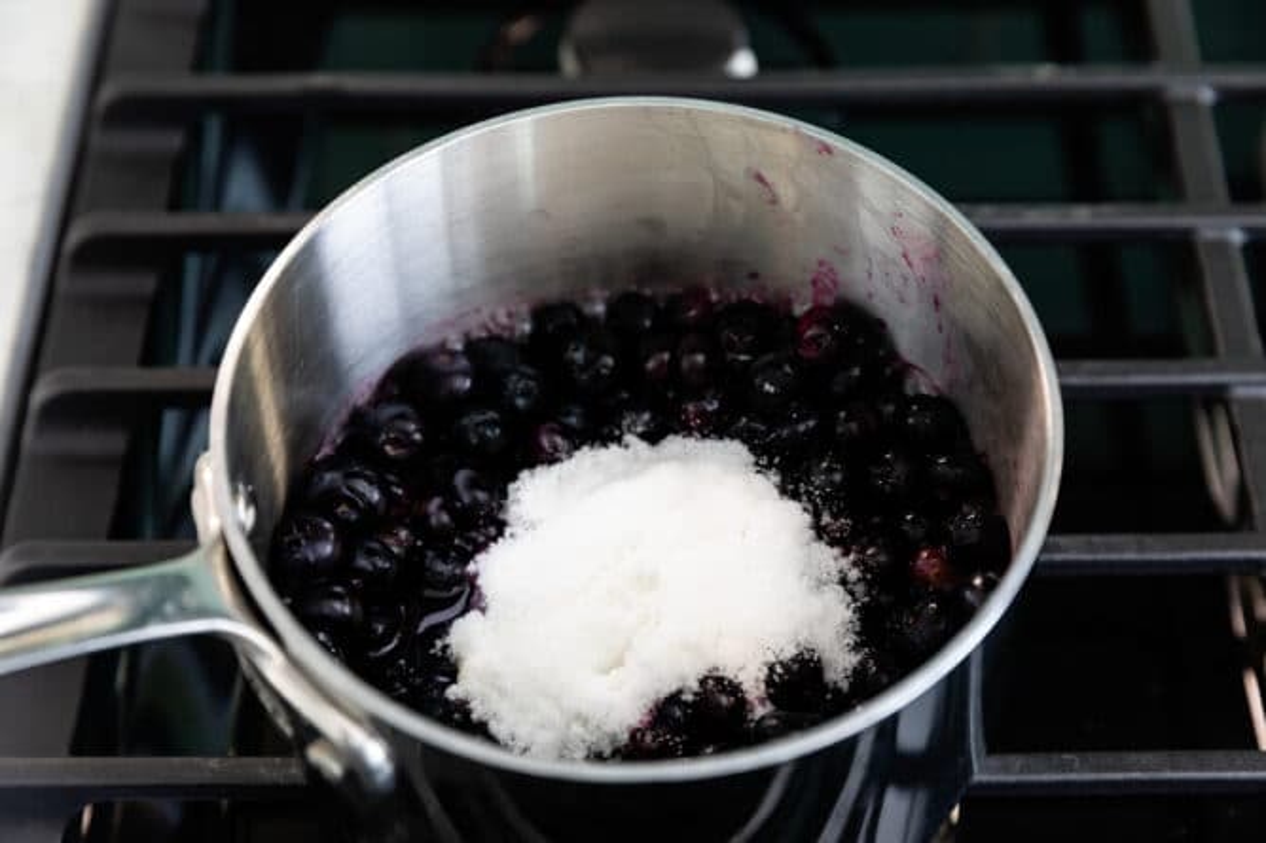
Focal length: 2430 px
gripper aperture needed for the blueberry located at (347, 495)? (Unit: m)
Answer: 0.017 meters.
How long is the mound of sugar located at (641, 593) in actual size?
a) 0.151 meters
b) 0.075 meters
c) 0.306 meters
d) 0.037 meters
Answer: b
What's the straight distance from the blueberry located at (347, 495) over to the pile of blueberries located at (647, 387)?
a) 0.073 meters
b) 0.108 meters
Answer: a
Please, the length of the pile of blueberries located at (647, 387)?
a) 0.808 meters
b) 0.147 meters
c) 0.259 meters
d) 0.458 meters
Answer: b
